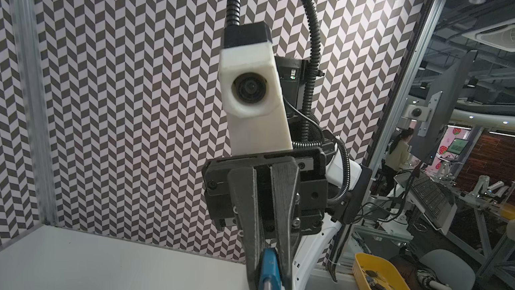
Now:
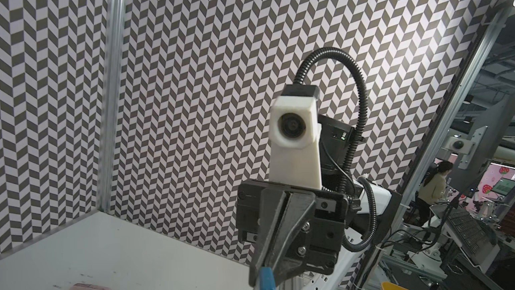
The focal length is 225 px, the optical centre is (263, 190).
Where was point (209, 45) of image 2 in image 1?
[145, 21]
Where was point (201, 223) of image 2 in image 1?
[167, 221]
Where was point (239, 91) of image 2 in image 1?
[187, 72]
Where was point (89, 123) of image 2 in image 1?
[10, 125]
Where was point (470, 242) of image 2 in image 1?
[432, 207]
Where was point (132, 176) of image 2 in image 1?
[78, 181]
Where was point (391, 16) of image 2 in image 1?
out of view
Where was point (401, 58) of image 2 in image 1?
[356, 25]
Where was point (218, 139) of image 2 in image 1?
[172, 128]
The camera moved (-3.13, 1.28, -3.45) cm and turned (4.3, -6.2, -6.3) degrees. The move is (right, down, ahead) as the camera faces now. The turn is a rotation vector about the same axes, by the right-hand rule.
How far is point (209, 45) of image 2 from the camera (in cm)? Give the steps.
In image 1: (145, 21)
Lens distortion: small, but non-square pixels can throw off triangulation
Estimated depth: about 67.6 cm
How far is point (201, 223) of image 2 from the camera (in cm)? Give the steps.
In image 1: (167, 221)
Lens distortion: small
With the camera's turn undone = (167, 221) rotated by (-4.3, 6.2, 6.3) degrees = (190, 228)
Disparity in x = 190 - 201 = -11 px
Pixels from centre = 190 - 263 = -73 px
Depth = (focal length * move right - pixels from centre * move ahead) / disparity = (225 * (-3.13) - (-73) * (-3.45)) / (-11) = (-704.25 - 251.85) / (-11) = -956.1 / (-11) = 86.9 cm
